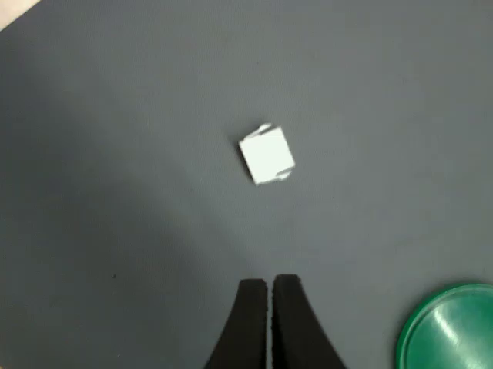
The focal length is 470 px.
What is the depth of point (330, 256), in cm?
26.4
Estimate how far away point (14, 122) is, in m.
0.24
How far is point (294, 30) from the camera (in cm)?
24.9
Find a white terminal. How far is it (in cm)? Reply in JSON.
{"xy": [267, 154], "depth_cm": 24.7}
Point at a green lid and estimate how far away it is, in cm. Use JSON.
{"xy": [451, 330], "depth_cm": 27.7}
